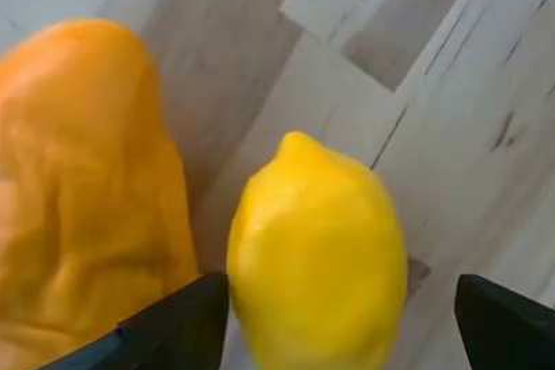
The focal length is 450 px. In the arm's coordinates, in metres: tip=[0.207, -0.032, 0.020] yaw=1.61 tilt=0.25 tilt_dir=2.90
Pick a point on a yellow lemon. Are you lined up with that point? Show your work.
Yellow lemon: pixel (317, 247)
Where the gripper would land: (351, 295)
Error right in the image ≈ -0.009 m
Error up in the image ≈ 0.013 m
Image right, in the arm's axes = (cos(yaw), sin(yaw)) = (cos(1.61), sin(1.61)) = (-0.039, 0.999)
Image up, in the arm's axes = (-sin(yaw), cos(yaw)) = (-0.999, -0.039)
Move = error right · image right + error up · image up = -0.009 · (-0.039, 0.999) + 0.013 · (-0.999, -0.039) = (-0.013, -0.009) m
Target = tip + move = (0.207, -0.032) + (-0.013, -0.009) = (0.194, -0.041) m
Length of the move = √((-0.013)² + (-0.009)²) = 0.016 m
Lined up (within 0.02 m)? 0.016 < 0.02, so yes
